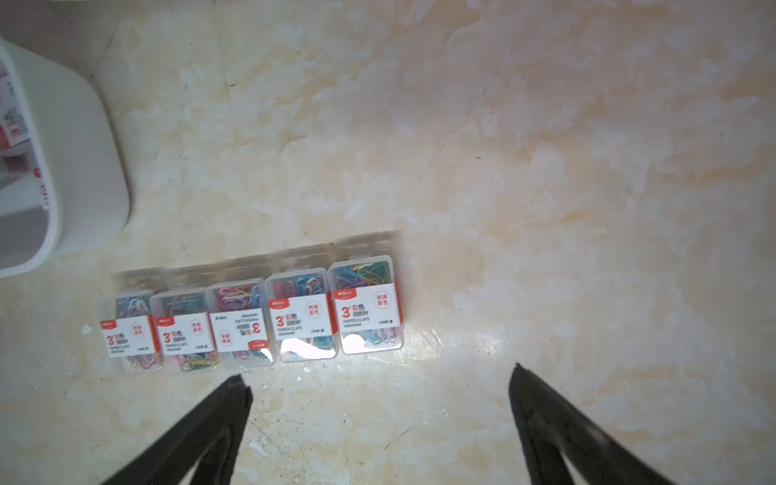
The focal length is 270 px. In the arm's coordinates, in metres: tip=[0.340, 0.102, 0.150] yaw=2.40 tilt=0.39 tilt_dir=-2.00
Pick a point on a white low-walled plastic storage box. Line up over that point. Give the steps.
White low-walled plastic storage box: pixel (66, 204)
Going straight down, the gripper lands at: (401, 282)
Gap right in the image ≈ -0.232 m
Gap up in the image ≈ 0.058 m
Image right, in the arm's axes = (cos(yaw), sin(yaw)) = (cos(2.40), sin(2.40)) = (-0.737, 0.675)
Image up, in the arm's axes = (-sin(yaw), cos(yaw)) = (-0.675, -0.737)
Move = gap right * image right + gap up * image up = -0.232 * (-0.737, 0.675) + 0.058 * (-0.675, -0.737) = (0.132, -0.199) m
New position = tip + move = (0.340, 0.102) + (0.132, -0.199) = (0.472, -0.097) m
Distance to move = sqrt(0.132^2 + (-0.199)^2) = 0.239 m
Already lined up (within 0.02 m)? 0.239 >= 0.02, so no
